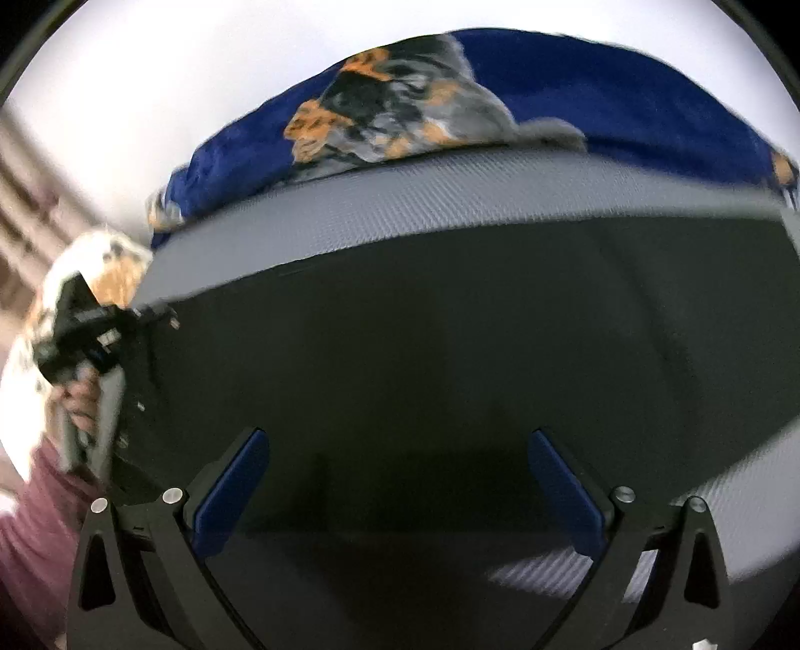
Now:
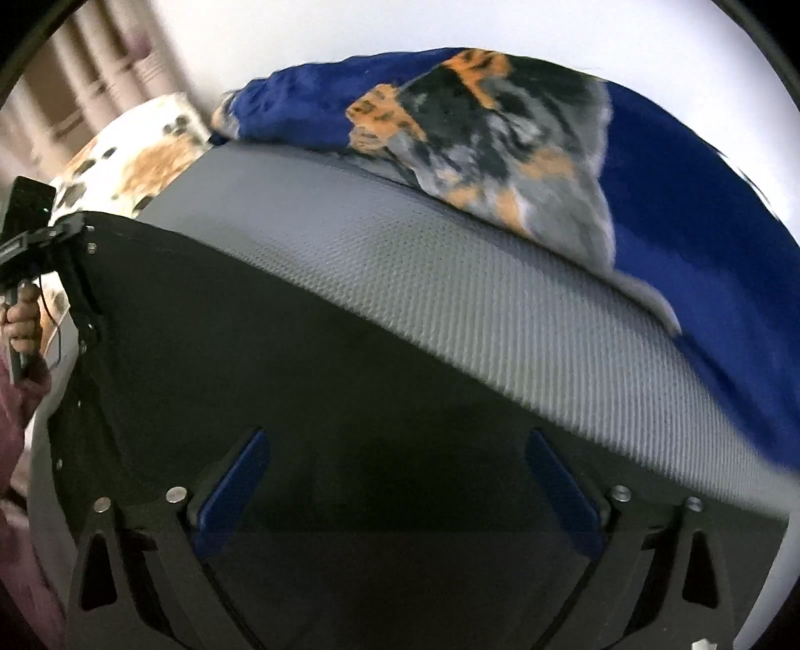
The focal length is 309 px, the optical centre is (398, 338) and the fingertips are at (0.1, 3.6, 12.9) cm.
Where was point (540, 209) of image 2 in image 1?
[453, 118]
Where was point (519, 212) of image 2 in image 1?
[441, 129]
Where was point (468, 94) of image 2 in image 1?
[369, 79]
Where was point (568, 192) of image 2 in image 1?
[461, 97]
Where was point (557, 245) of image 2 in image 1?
[477, 134]
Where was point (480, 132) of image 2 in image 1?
[389, 98]
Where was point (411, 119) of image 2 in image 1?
[337, 115]
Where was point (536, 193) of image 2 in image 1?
[444, 111]
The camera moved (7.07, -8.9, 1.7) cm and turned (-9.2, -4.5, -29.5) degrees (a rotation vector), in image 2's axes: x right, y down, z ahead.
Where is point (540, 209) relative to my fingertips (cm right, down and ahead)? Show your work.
Match in image 1: (453, 118)
Lens distortion: too large to triangulate
Depth by eye ≈ 15.6 cm
Right of the camera ≈ 8.4 cm
Down from the camera ≈ -7.6 cm
Offset = (right, down, depth) - fingertips = (8.4, -7.6, 15.6) - (0.1, 3.6, 12.9) = (8.3, -11.2, 2.7) cm
Would the fingertips close on that exact spot? no
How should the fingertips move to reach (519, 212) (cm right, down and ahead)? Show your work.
Match in image 1: (441, 129)
Lens distortion: too large to triangulate
Depth by eye ≈ 16.9 cm
Right of the camera ≈ 7.5 cm
Down from the camera ≈ -7.8 cm
Offset = (right, down, depth) - fingertips = (7.5, -7.8, 16.9) - (0.1, 3.6, 12.9) = (7.4, -11.4, 4.0) cm
Would the fingertips close on that exact spot? no
